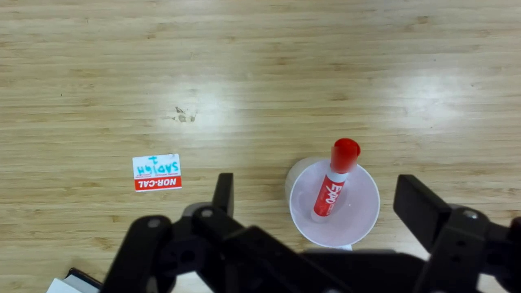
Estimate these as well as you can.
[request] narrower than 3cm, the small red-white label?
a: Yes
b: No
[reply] b
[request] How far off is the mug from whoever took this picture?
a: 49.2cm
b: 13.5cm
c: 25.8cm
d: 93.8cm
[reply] c
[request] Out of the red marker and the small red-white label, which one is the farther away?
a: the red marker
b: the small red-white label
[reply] b
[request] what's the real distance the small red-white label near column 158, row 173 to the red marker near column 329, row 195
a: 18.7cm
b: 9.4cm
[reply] a
